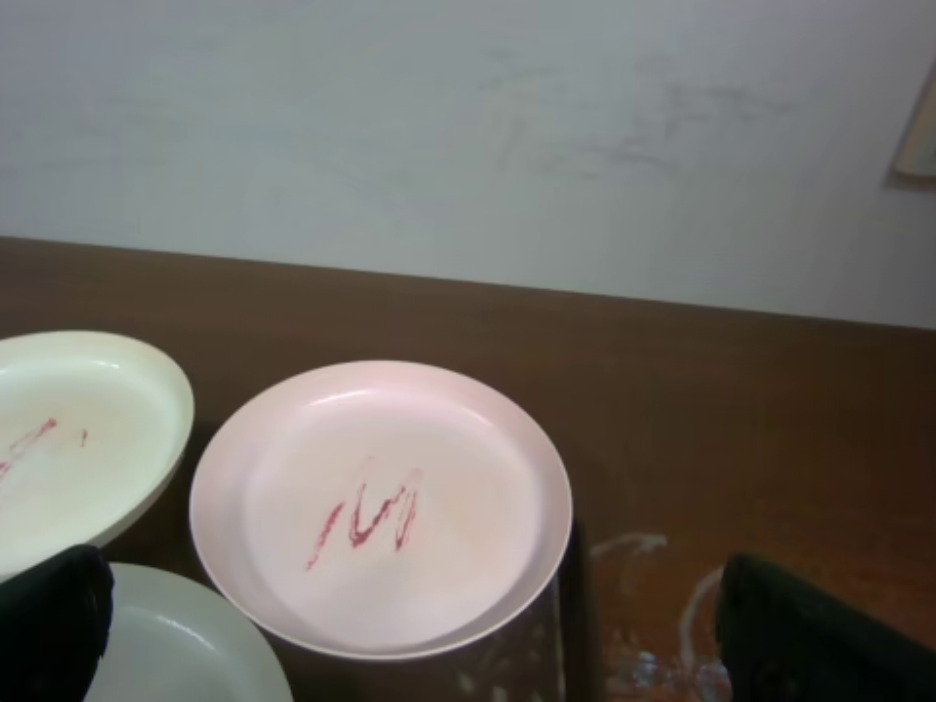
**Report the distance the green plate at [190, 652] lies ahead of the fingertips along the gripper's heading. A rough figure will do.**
11 centimeters

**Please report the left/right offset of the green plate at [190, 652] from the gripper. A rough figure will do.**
left by 9 centimeters

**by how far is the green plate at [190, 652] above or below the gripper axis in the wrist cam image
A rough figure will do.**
down by 15 centimeters

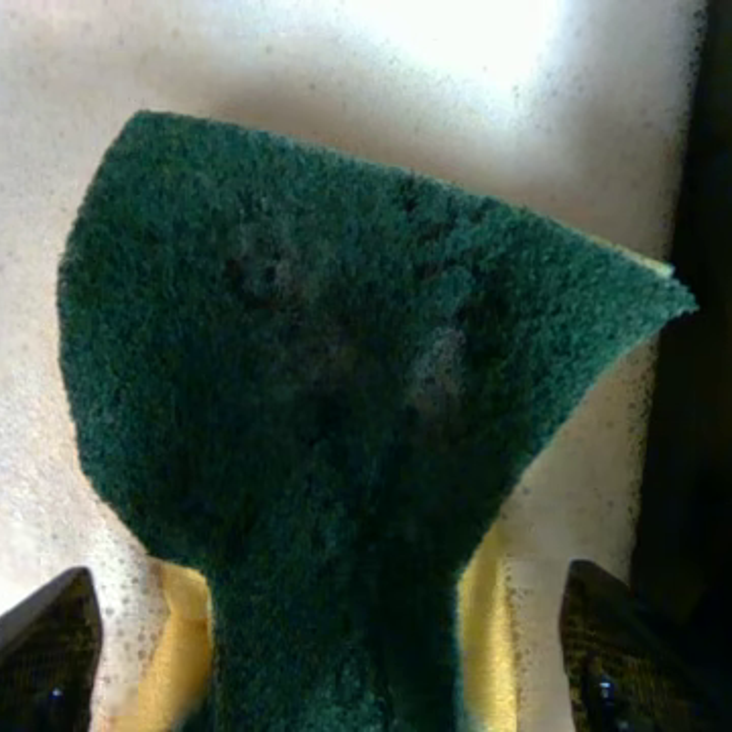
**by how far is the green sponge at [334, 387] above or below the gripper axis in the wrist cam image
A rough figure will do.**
up by 4 centimeters

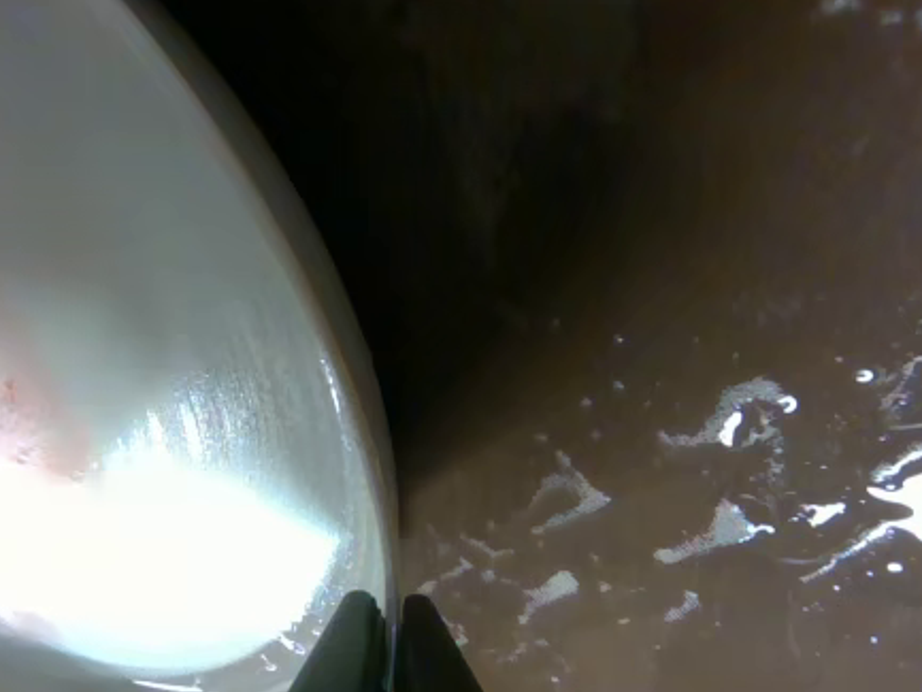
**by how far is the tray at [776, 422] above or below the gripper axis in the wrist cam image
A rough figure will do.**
up by 3 centimeters

